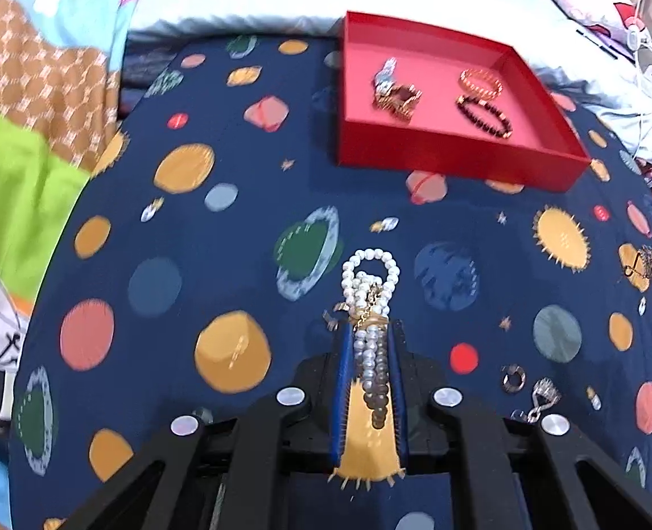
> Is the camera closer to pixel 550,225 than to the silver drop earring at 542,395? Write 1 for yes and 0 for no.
0
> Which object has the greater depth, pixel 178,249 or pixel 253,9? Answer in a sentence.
Comparing how far pixel 178,249 and pixel 253,9 are from the camera, the farther is pixel 253,9.
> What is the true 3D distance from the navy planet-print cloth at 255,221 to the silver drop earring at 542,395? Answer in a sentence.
Measured point to point, the navy planet-print cloth at 255,221 and the silver drop earring at 542,395 are 240 mm apart.
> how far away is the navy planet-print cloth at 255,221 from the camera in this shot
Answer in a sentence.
Relative to the camera, the navy planet-print cloth at 255,221 sits at a depth of 247 mm.
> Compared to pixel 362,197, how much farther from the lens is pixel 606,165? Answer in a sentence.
In this image, pixel 606,165 is behind pixel 362,197 by roughly 72 mm.
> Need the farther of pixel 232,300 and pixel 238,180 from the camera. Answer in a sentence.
Of pixel 232,300 and pixel 238,180, the more distant from the viewpoint is pixel 238,180.
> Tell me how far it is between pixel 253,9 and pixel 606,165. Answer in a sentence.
Pixel 253,9 and pixel 606,165 sit about 508 mm from each other.
